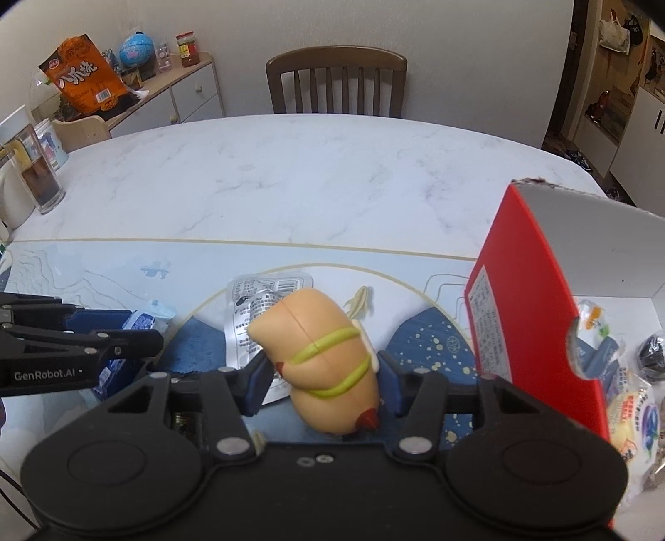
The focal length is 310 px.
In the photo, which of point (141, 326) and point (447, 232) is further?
point (447, 232)

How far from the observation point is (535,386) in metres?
0.119

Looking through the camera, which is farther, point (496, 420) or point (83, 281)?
point (83, 281)

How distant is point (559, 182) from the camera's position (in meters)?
0.336

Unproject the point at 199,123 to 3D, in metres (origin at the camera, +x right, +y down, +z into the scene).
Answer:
(-0.230, -0.291, 0.473)

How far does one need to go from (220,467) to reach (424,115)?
3.854ft

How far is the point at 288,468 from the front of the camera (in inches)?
1.96

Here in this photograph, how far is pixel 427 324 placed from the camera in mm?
219

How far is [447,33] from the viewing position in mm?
691

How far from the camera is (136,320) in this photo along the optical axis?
18.7 cm

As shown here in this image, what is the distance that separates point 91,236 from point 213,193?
0.176 metres

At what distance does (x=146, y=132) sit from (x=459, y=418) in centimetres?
67.4

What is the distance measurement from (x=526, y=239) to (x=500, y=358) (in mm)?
73

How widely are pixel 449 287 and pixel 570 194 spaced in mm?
123

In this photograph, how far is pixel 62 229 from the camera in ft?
1.072

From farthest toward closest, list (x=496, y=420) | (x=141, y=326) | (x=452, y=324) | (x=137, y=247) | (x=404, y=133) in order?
(x=404, y=133) → (x=137, y=247) → (x=452, y=324) → (x=141, y=326) → (x=496, y=420)

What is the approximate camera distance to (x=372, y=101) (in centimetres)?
92.7

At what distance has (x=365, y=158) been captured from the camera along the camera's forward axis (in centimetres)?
35.8

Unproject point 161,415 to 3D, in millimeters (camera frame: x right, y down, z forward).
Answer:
(-39, 31, 62)

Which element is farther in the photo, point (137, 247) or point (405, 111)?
point (405, 111)

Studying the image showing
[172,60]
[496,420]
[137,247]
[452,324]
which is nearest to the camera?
[496,420]

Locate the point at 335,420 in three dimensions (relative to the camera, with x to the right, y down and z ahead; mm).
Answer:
(4, 56, 119)

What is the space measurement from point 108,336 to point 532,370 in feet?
0.734
